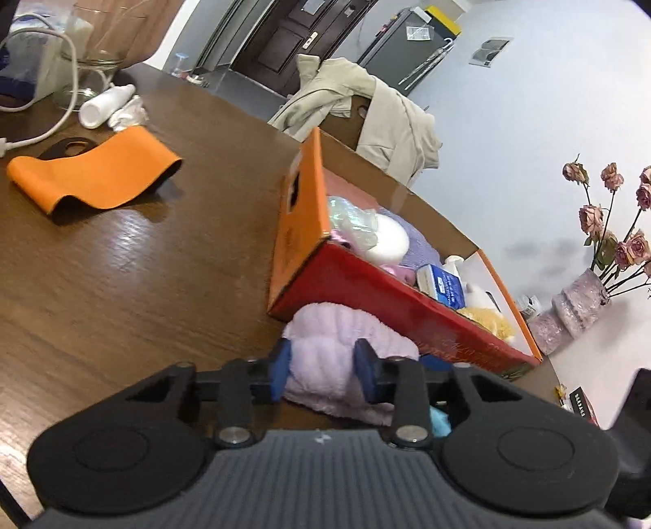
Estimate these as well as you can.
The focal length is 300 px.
Length of the straight line joining the point at <499, 147> and the point at <413, 33>, in centimeters? Answer in a sentence.
I get 177.4 cm.
Next: depth of the point at <499, 147> minus depth of the point at <313, 395>. (in centimeters) Tell me briefly.
104.9 cm.
how far is it the point at <297, 396> to the point at <493, 225>
(in centimeters) Tell me briefly.
roughly 118.5 cm
Can you estimate how far the point at <313, 395> is from the point at <236, 370>, in centimeters? Answer in a sentence.
My estimate is 6.5 cm.
When you look at this picture and think about how far things are from the camera, which would you say is nearer, the point at <297, 396> or the point at <236, 370>? Answer in a sentence.
The nearer one is the point at <236, 370>.
What is the depth value of the point at <413, 33>, in centimeters? Tell me briefly.
204.1 cm, roughly.
